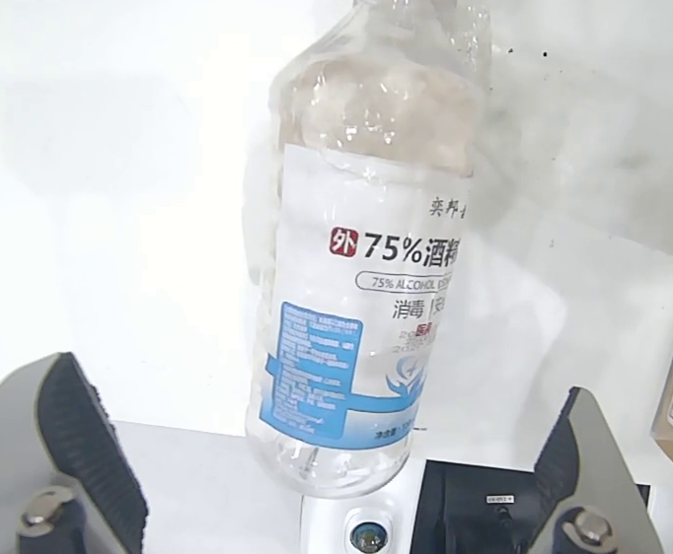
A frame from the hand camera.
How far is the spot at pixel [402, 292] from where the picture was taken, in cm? The camera is 13.2 cm from the spot at pixel [402, 292].
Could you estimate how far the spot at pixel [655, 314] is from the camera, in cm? Approximately 20.6 cm.
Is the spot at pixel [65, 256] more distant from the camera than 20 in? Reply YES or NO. NO
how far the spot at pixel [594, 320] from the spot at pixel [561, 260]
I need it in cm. Somewhere around 3.3 cm.
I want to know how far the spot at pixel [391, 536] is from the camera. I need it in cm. The spot at pixel [391, 536] sits about 55.5 cm away.
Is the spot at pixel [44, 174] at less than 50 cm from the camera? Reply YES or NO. YES
